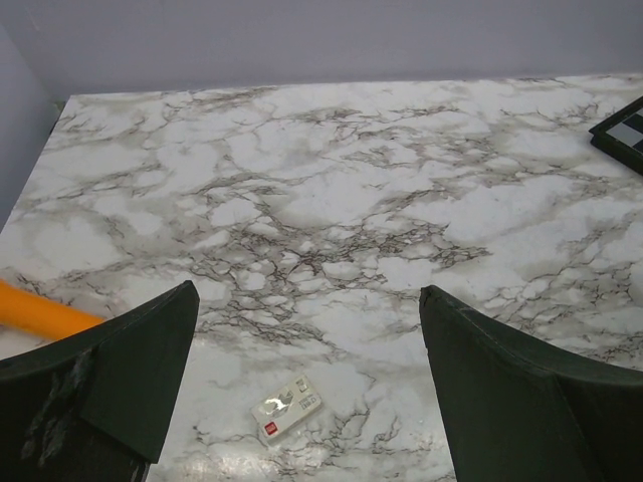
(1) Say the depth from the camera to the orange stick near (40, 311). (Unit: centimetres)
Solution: It's about 34.9 centimetres away.
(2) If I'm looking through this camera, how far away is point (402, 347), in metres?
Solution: Depth: 0.366 metres.
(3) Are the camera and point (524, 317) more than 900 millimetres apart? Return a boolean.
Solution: False
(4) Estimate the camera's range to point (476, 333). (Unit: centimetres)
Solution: It's about 9.6 centimetres away.
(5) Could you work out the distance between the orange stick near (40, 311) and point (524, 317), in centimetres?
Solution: That's roughly 45.2 centimetres.
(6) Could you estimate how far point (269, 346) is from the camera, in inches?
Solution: Approximately 14.4 inches.
